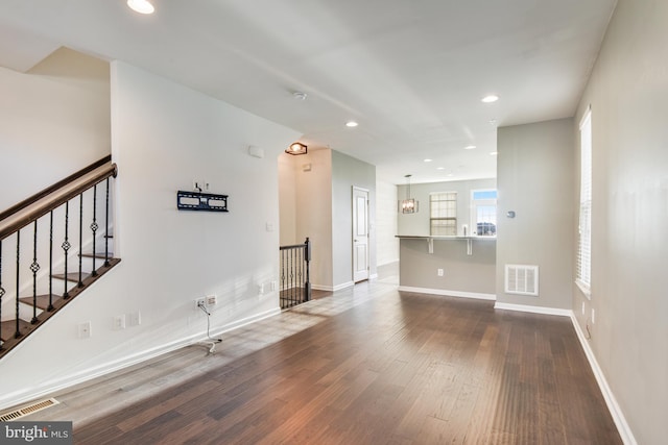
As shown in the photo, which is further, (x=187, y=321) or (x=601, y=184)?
(x=187, y=321)

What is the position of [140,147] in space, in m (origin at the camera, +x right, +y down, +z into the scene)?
(-1.84, -0.71, 3.12)

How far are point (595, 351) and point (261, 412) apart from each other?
283 cm

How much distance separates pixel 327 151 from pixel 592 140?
13.8 feet

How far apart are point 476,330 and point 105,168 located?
4248mm

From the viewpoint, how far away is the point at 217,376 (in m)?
2.78

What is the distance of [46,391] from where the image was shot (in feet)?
8.14

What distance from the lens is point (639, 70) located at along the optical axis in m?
1.77

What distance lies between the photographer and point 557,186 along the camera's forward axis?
4520mm

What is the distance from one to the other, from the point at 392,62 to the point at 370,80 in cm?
43

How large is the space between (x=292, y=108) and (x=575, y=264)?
4.14 meters

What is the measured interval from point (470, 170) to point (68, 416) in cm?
939

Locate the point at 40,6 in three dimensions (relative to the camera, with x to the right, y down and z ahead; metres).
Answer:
(-1.98, -1.46, 2.22)

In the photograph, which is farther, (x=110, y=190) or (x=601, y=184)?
(x=110, y=190)

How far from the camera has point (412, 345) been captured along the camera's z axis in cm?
348

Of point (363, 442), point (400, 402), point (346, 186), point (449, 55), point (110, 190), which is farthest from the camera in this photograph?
point (346, 186)

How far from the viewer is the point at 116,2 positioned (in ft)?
7.13

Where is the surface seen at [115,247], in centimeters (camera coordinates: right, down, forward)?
(-197, 23, 297)

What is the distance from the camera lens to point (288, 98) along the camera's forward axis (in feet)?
12.4

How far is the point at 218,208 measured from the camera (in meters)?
3.84

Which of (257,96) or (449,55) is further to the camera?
(257,96)

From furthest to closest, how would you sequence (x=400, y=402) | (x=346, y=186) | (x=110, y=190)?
(x=346, y=186) > (x=110, y=190) > (x=400, y=402)

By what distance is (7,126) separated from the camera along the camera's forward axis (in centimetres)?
294
